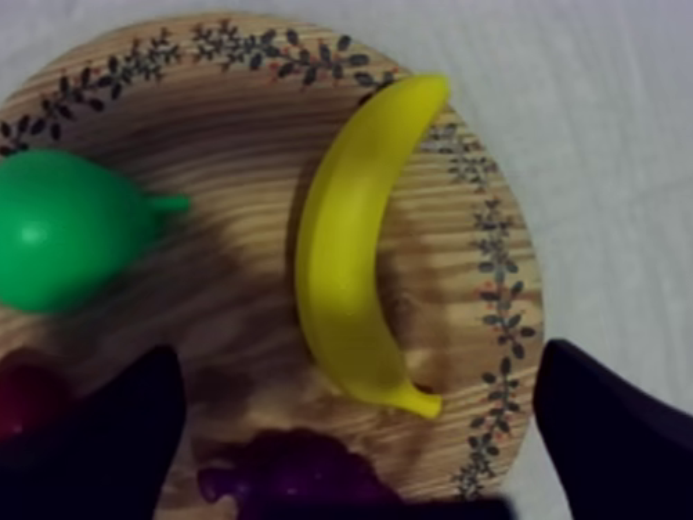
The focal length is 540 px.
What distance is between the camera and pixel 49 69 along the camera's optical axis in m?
0.22

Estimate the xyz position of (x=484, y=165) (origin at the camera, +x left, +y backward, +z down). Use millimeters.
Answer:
(-69, -259, -47)

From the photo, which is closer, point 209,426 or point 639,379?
point 209,426

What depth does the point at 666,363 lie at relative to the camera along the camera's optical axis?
293 millimetres

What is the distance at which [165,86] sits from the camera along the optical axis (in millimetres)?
238

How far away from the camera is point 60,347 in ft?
0.79

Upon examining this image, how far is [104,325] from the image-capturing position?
0.808 feet

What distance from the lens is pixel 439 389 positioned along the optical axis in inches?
10.53

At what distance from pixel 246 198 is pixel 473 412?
159mm

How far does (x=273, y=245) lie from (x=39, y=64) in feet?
0.53

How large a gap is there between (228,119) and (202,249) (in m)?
0.06

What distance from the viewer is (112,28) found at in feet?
0.78

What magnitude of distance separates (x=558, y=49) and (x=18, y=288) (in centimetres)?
30.2

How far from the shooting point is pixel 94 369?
0.807 ft

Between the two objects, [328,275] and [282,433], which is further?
[282,433]

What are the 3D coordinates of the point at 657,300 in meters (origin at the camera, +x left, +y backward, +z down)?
(-0.192, -0.290, 0.025)

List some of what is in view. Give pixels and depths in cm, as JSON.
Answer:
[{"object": "yellow banana", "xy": [353, 264], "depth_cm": 23.2}, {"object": "round wooden board", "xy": [500, 249], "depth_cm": 26.6}, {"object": "green pear", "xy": [49, 227], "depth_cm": 18.3}, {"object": "small red fruit", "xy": [15, 394], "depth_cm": 20.3}]
